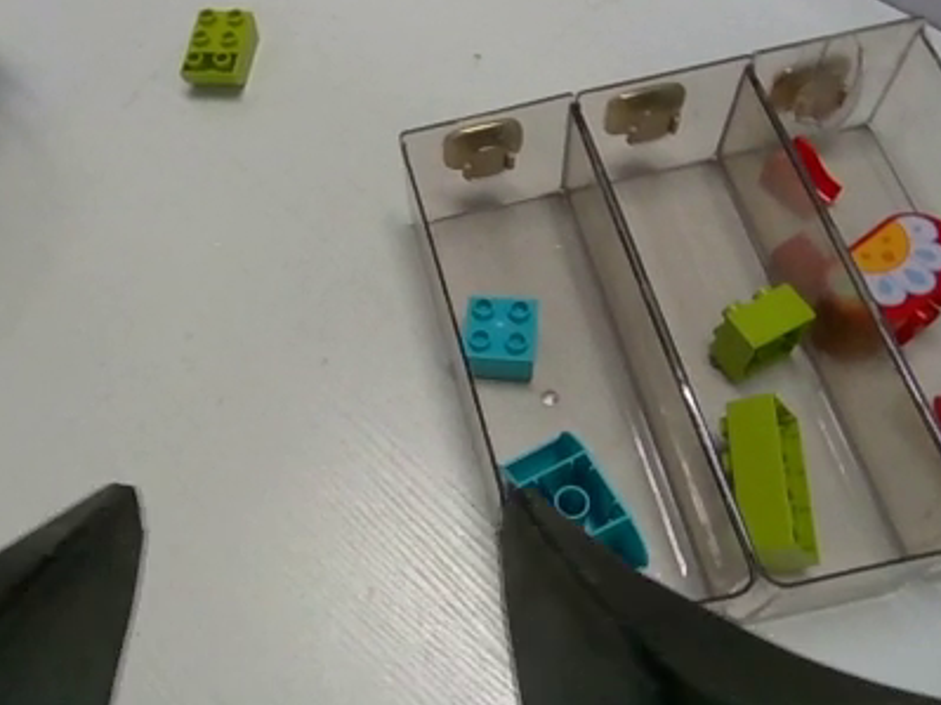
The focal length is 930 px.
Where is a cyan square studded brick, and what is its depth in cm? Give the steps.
Position in the image: (503, 321)
Edge pixels: (499, 295), (499, 380)
Size in pixels = 380 − 295 = 85 px
True size ≈ 3.8 cm
Depth = focal length × true size / size in pixels = 930 × 3.8 / 85 = 41.6 cm
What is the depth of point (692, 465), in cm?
38.4
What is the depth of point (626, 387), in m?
0.42
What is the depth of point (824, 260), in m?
0.38
